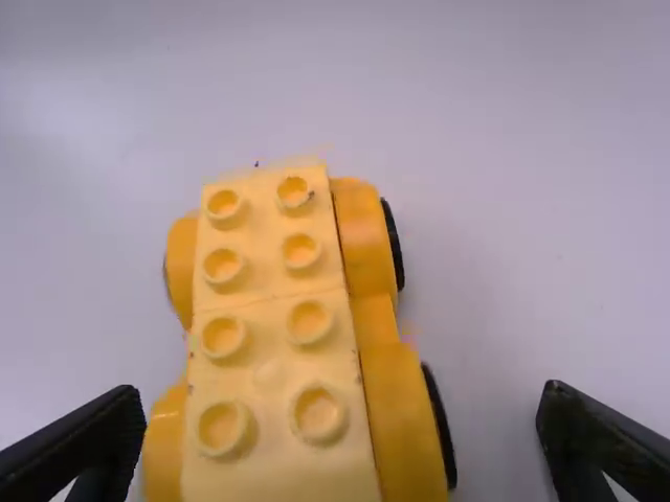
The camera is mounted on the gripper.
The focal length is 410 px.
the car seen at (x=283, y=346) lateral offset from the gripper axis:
Left: 0.010 m
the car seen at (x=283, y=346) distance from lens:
0.076 m
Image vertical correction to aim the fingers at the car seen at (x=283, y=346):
Up
